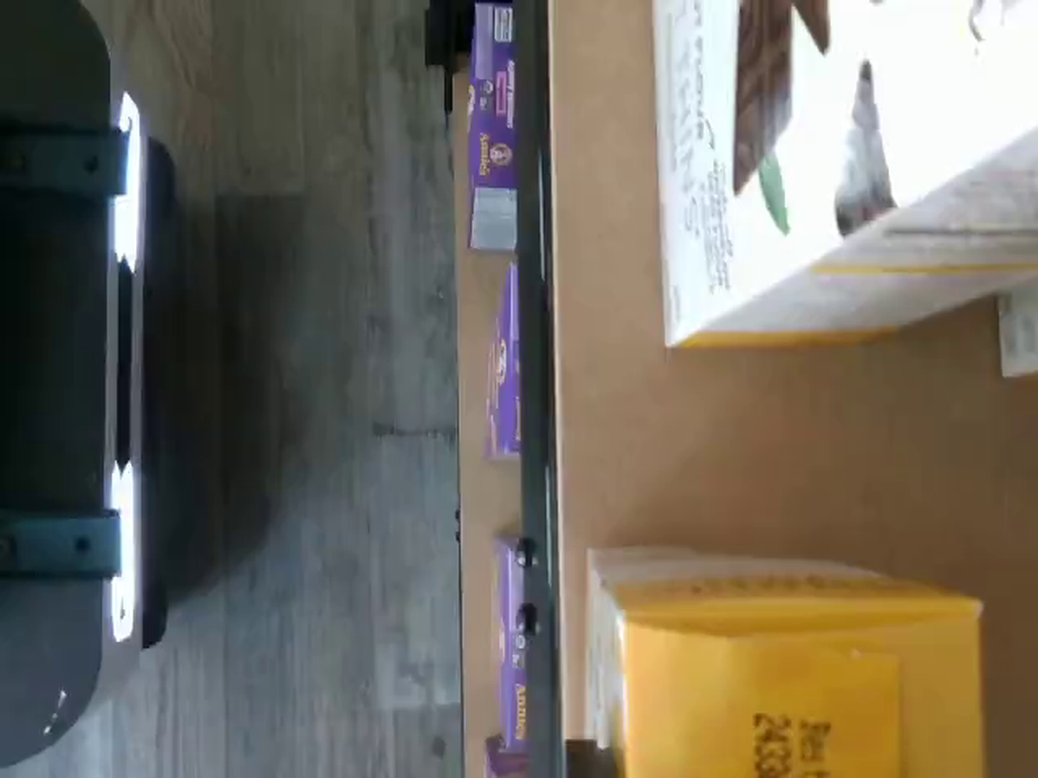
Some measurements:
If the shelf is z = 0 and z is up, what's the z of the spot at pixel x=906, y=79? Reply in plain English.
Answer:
It's 13.7 centimeters up.
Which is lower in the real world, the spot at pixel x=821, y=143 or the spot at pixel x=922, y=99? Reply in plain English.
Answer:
It's the spot at pixel x=821, y=143.
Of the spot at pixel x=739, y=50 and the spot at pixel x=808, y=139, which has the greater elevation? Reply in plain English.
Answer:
The spot at pixel x=808, y=139 is higher.
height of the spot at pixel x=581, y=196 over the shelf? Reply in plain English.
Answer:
Its height is 0.0 centimeters.
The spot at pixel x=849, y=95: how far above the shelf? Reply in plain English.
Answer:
Its height is 12.1 centimeters.
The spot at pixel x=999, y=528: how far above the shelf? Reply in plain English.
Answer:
Its height is 0.0 centimeters.
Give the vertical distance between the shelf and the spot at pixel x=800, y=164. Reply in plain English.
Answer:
Its height is 10.1 centimeters.
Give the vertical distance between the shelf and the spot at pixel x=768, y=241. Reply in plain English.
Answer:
It's 8.2 centimeters up.
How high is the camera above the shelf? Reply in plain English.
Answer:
The camera is at 25.5 centimeters.
